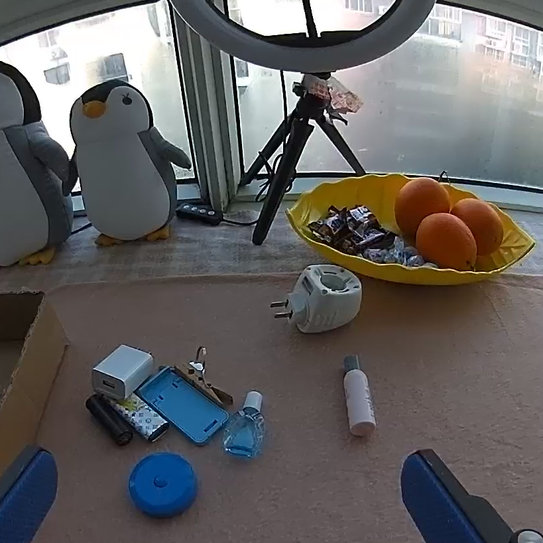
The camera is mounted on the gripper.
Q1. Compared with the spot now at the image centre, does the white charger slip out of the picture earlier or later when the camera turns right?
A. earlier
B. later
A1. A.

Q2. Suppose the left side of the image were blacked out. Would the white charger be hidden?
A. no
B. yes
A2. B.

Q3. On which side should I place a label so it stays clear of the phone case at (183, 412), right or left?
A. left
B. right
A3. B.

